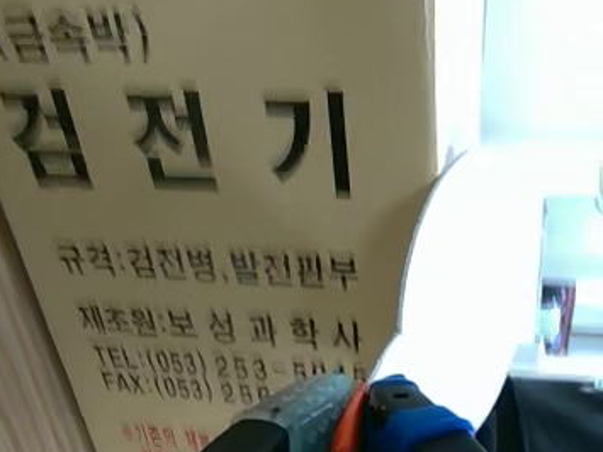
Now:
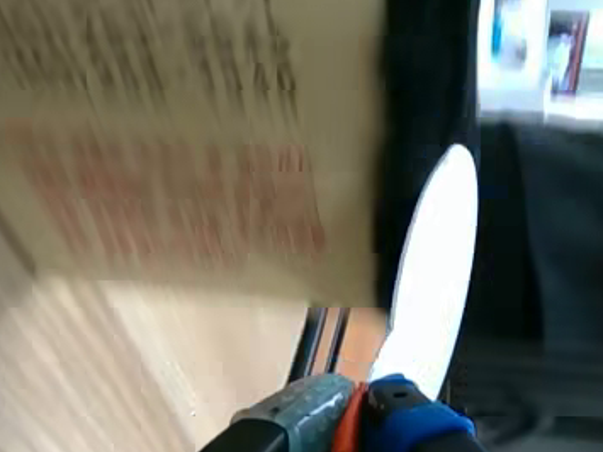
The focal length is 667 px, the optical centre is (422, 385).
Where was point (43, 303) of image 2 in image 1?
out of view
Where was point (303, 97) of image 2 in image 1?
hidden
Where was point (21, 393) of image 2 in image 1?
out of view
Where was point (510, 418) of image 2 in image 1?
out of view
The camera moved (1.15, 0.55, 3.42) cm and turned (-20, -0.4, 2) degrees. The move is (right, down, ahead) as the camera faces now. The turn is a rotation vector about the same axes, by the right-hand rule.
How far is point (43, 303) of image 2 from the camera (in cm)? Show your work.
Same point in image 1: out of view, so can't triangulate
Depth ≈ 18.0 cm
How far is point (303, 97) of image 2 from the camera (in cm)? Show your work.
Same point in image 1: hidden, so can't triangulate
Depth ≈ 11.9 cm
